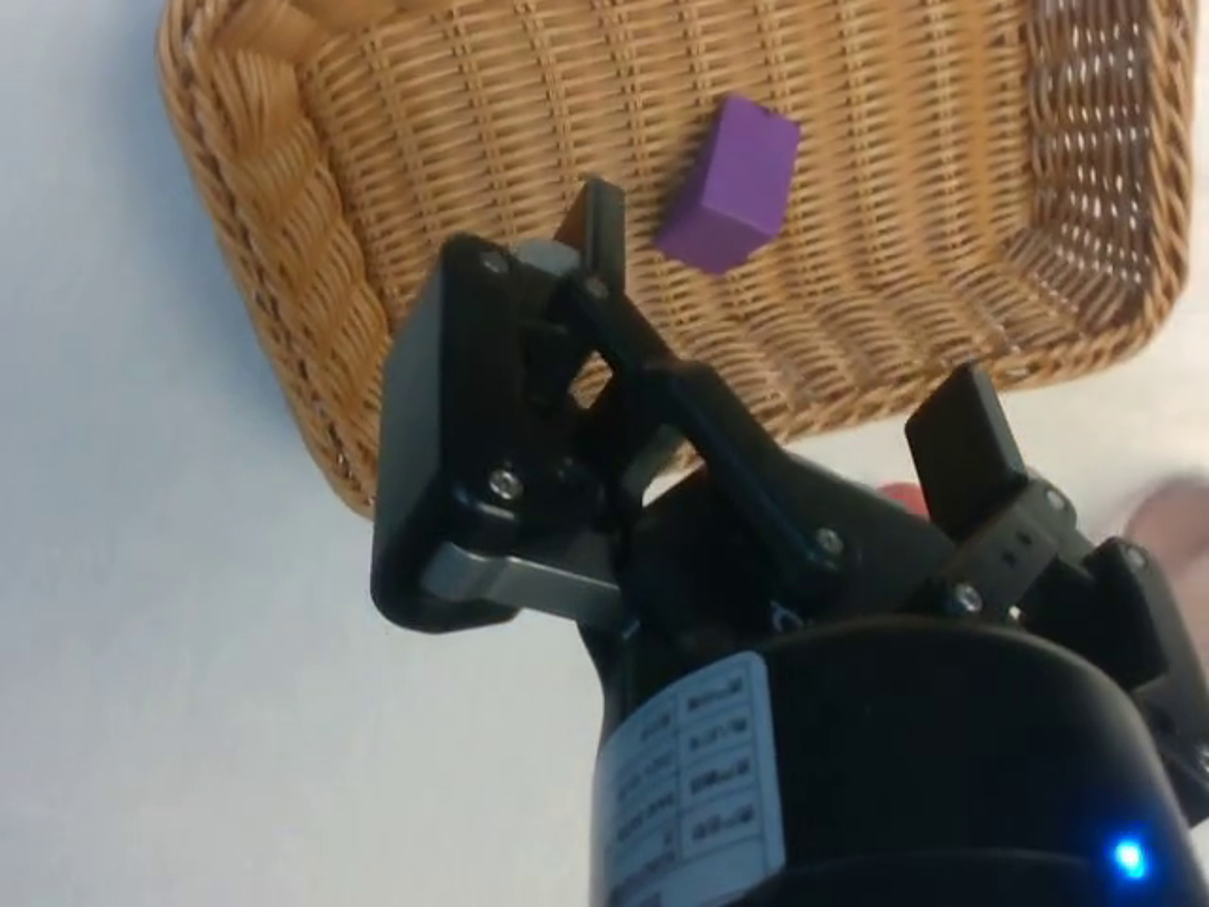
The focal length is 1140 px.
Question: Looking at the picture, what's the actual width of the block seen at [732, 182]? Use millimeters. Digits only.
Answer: 37

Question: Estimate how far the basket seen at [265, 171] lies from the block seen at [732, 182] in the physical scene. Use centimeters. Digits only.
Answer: 15.2

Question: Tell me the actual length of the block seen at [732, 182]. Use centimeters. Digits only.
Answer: 6.0

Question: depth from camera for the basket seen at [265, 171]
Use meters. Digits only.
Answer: 0.355

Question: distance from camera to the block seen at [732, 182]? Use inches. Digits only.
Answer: 15.4

